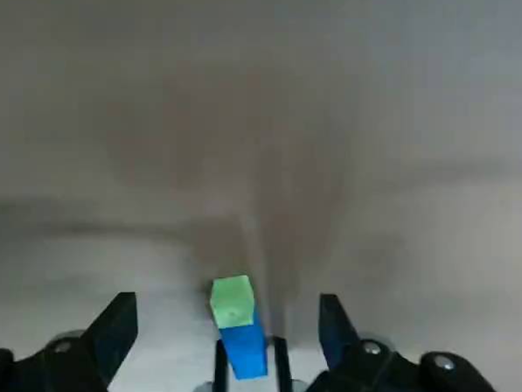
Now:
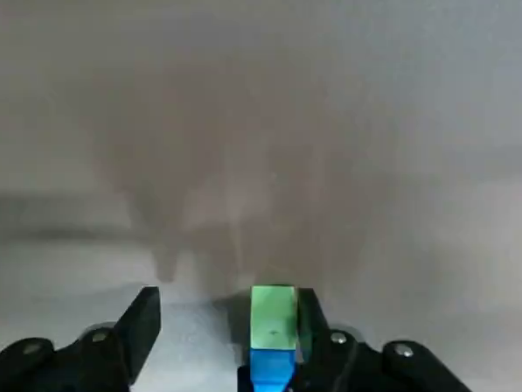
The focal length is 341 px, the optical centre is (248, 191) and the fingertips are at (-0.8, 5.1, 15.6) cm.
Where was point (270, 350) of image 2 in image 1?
[232, 328]
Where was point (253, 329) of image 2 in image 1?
[216, 313]
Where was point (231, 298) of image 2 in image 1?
[207, 284]
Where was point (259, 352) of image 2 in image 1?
[225, 330]
